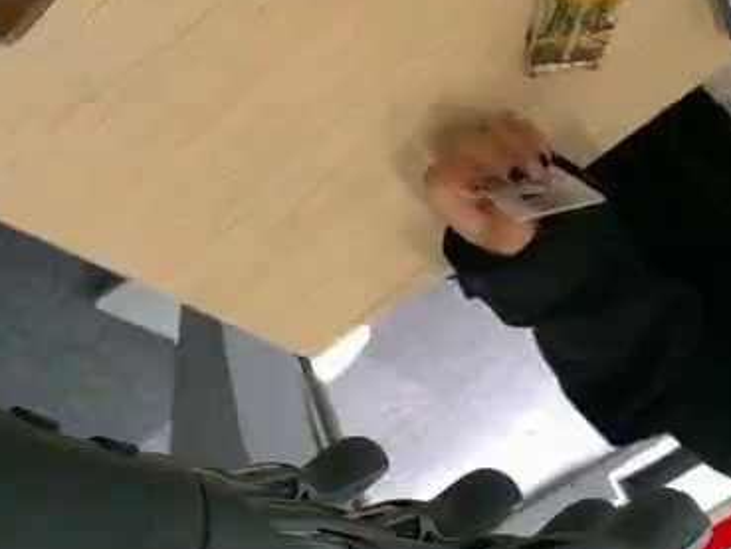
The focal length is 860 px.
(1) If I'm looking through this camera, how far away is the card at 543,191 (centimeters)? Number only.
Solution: 55.5
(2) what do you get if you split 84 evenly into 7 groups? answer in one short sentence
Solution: each group gets 12.
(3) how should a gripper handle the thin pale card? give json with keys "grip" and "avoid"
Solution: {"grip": "pinch it lightly by a free edge", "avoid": "bending it or squeezing anyone's fingers"}
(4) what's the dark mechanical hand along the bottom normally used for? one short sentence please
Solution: it's used for gripping and picking up objects.
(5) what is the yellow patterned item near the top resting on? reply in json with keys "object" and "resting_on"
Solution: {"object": "yellow patterned item", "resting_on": "light wooden tabletop"}
